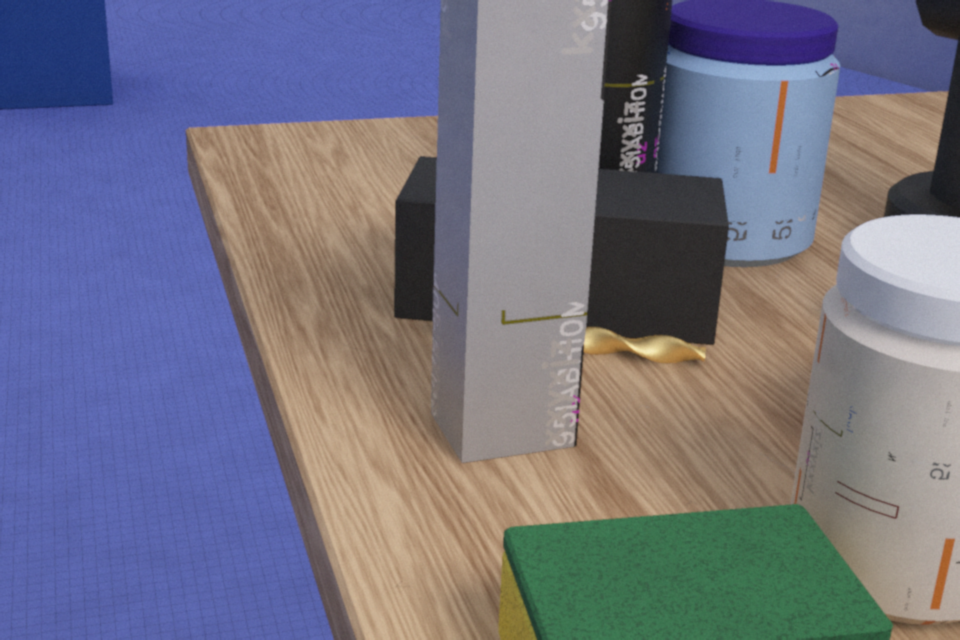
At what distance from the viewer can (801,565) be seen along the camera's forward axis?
33.8cm

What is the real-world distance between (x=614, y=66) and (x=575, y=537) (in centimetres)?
27.8

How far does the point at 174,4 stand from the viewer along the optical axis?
173.39 inches

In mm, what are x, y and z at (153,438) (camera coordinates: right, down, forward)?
(-449, 163, 1808)

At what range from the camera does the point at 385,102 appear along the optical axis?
3.399 metres

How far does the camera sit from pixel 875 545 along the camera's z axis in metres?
0.363

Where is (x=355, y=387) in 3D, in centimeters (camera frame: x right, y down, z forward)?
(-4.7, 2.5, 49.4)

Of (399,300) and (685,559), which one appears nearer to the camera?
(685,559)

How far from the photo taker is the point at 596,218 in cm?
52.1

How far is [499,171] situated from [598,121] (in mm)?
35

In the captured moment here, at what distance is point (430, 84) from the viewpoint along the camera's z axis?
3.580 m

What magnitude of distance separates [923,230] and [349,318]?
0.254 meters

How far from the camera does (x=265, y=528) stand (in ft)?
5.315

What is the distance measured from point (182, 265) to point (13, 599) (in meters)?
0.982

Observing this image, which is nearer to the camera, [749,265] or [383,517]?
[383,517]

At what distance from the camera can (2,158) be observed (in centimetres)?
287.6

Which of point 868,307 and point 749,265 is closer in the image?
point 868,307
